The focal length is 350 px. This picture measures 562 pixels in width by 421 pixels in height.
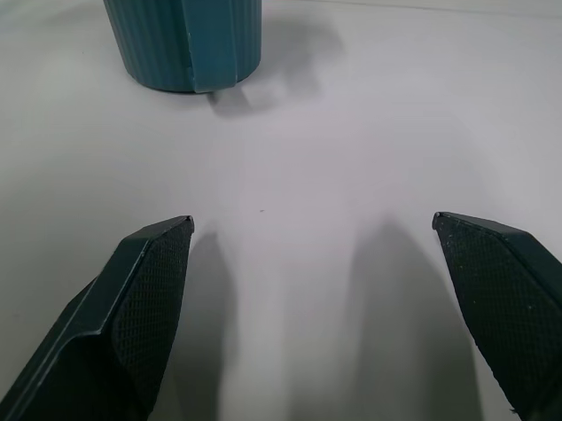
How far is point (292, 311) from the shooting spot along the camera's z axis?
0.326ft

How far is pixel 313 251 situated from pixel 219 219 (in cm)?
3.4

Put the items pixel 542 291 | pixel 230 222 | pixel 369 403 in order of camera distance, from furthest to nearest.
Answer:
1. pixel 230 222
2. pixel 369 403
3. pixel 542 291

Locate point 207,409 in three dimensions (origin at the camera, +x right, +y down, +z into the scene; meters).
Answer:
(-0.017, 0.048, 0.083)

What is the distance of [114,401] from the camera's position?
0.061 metres

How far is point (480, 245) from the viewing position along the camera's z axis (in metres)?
0.079

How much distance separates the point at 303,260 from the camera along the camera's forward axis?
110 mm

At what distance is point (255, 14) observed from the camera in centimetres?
15.6

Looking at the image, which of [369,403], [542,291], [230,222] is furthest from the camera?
[230,222]

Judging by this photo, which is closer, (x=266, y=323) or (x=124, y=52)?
(x=266, y=323)

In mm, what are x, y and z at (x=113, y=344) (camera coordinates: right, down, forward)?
(-28, 22, 57)

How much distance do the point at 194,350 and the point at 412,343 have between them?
5.8 centimetres

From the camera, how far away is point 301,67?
0.615 ft

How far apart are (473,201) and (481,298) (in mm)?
60

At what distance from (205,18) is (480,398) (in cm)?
14.2

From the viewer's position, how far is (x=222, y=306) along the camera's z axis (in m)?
0.099

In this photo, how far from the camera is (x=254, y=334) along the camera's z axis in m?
0.095

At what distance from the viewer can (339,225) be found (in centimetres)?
11.9

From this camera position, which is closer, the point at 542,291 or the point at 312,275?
the point at 542,291

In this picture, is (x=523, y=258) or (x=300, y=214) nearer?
(x=523, y=258)

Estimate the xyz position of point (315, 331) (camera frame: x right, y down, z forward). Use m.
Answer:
(0.009, 0.033, 0.096)

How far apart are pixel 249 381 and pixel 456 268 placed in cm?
5.9

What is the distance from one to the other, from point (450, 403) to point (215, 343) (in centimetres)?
6.0
